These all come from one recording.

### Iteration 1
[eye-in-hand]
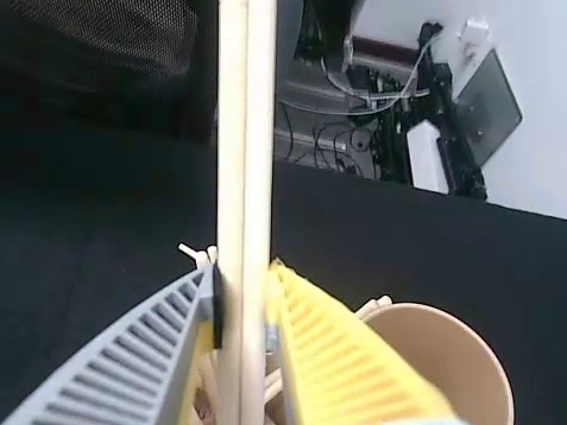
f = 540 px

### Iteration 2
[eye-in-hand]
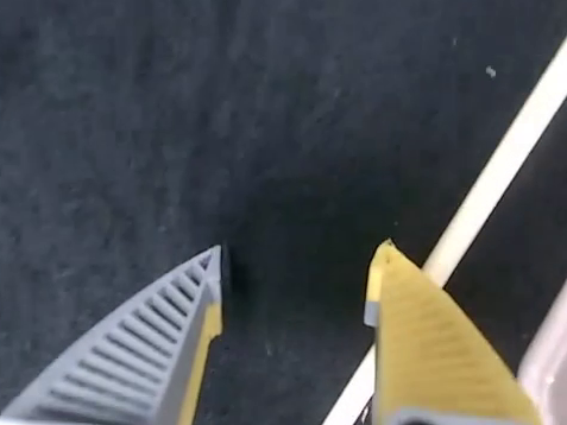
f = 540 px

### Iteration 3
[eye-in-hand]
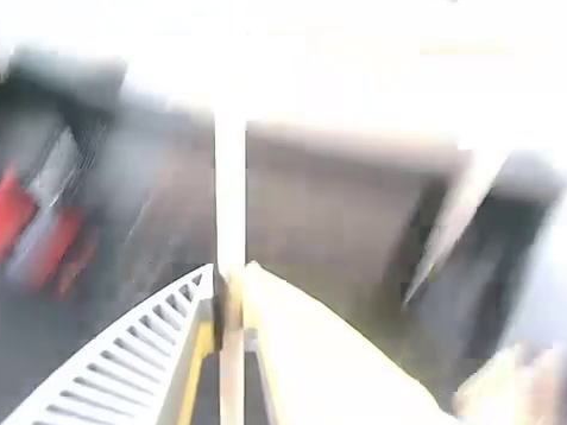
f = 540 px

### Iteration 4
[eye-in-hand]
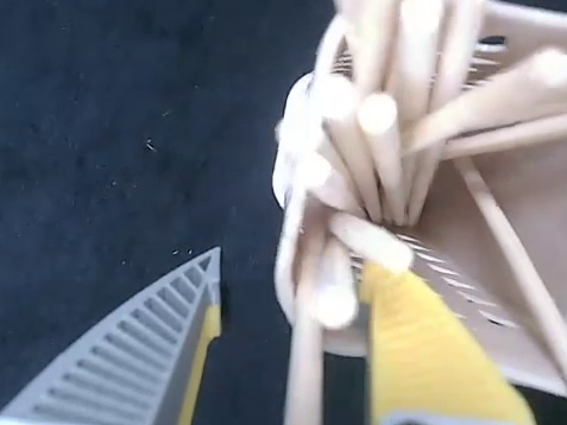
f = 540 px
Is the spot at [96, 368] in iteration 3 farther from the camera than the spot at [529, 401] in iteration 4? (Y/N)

N.

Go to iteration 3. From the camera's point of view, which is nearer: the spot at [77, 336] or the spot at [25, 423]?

The spot at [25, 423].

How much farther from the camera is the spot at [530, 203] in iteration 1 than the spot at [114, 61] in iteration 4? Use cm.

106.2 cm.

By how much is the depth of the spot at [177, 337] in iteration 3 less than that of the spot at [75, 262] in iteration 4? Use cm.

17.2 cm.

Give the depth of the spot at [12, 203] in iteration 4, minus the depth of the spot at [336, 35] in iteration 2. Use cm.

14.1 cm.

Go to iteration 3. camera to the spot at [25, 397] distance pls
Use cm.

Approx. 42.3 cm.

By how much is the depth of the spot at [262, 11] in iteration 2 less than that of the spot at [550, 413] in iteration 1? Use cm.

34.8 cm.

